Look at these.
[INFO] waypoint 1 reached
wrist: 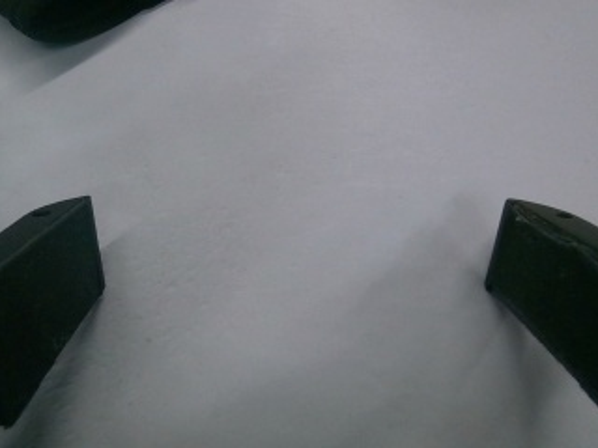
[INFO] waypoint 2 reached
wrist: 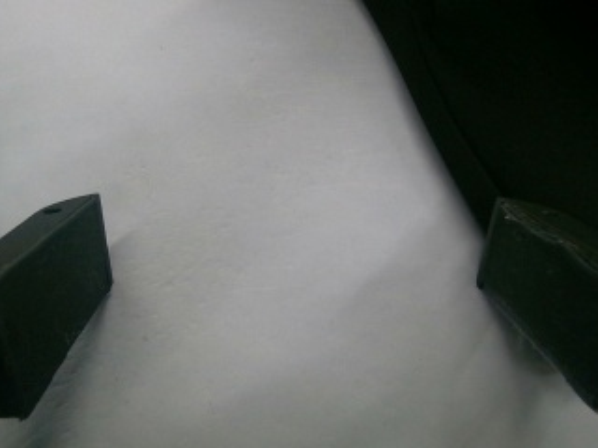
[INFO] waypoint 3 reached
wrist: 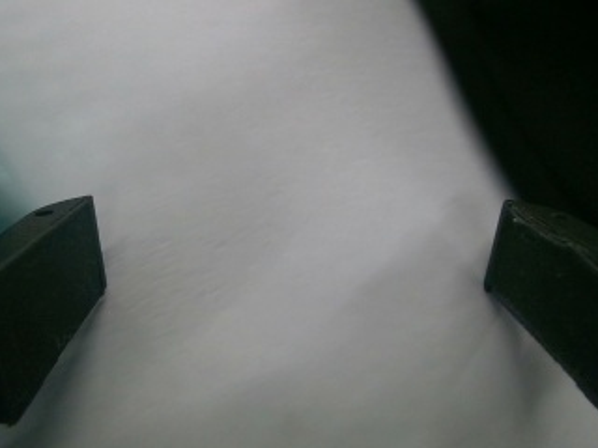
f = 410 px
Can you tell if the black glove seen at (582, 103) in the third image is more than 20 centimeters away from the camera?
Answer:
No
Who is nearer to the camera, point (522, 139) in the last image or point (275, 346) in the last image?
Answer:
Comparing point (522, 139) in the last image with point (275, 346) in the last image, the nearer to the camera is point (275, 346) in the last image.
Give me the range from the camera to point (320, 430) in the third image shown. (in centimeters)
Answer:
The range from the camera to point (320, 430) in the third image shown is 8.3 centimeters.
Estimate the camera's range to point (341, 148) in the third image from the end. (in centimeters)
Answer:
Seen from the camera, point (341, 148) in the third image from the end lies at a depth of 11.2 centimeters.
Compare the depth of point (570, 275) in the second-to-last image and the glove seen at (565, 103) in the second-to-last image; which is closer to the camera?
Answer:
Looking at point (570, 275) in the second-to-last image and the glove seen at (565, 103) in the second-to-last image, the camera sits closer to point (570, 275) in the second-to-last image.
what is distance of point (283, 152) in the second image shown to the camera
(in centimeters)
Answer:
Seen from the camera, point (283, 152) in the second image shown lies at a depth of 11.0 centimeters.
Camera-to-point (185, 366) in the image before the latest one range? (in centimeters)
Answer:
Seen from the camera, point (185, 366) in the image before the latest one lies at a depth of 8.6 centimeters.
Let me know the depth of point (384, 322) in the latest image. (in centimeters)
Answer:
The distance between the lens and point (384, 322) in the latest image is 9.4 centimeters.
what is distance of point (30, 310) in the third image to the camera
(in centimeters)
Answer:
The z-distance from the camera to point (30, 310) in the third image is 5.9 centimeters.
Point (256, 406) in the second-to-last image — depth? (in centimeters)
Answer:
The camera sees point (256, 406) in the second-to-last image at a depth of 8.4 centimeters.
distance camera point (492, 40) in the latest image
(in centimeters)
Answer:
Point (492, 40) in the latest image is at a depth of 13.8 centimeters.
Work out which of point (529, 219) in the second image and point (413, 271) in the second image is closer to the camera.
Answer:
Between point (413, 271) in the second image and point (529, 219) in the second image, the nearer to the camera turns out to be point (529, 219) in the second image.
